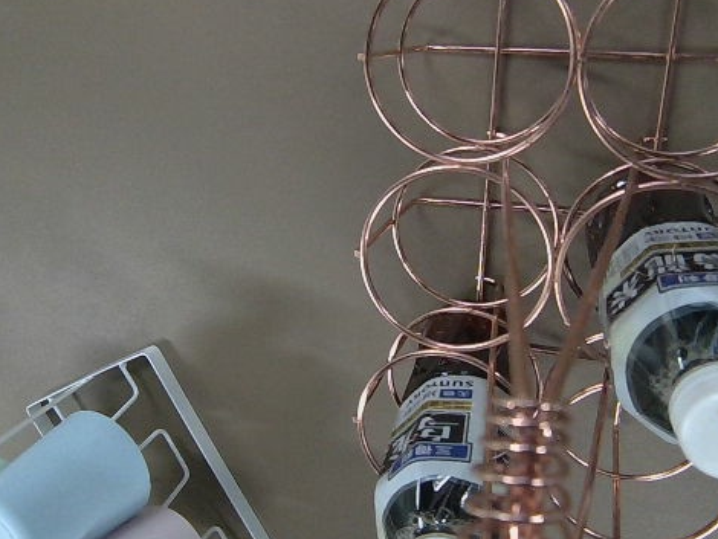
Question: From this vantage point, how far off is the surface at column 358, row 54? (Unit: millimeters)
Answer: Somewhere near 412 mm.

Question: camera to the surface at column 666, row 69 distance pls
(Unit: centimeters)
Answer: Depth: 36.7 cm.

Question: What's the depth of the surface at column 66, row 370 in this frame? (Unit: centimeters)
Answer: Depth: 54.8 cm.

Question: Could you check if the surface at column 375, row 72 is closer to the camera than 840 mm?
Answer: yes

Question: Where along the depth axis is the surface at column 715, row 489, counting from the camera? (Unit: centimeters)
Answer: I'd estimate 42.7 cm.

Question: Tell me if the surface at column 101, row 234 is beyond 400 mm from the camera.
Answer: yes

